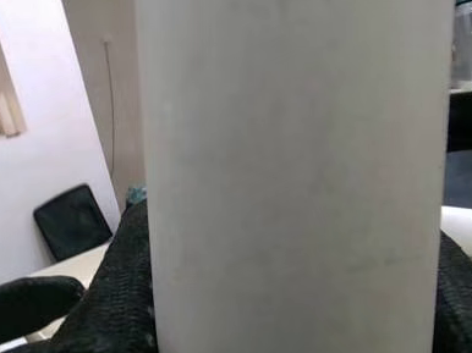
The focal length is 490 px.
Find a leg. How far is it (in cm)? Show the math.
Pixel: (294, 196)
Edges: (149, 207), (440, 207)
Size in the image = 440 - 149 = 291 px
Physical size ≈ 3.4 cm
Depth = focal length × physical size / size in the image = 490 × 3.4 / 291 = 5.7 cm
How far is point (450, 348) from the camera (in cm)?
6.0
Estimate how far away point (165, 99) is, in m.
0.056
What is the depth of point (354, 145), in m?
0.053
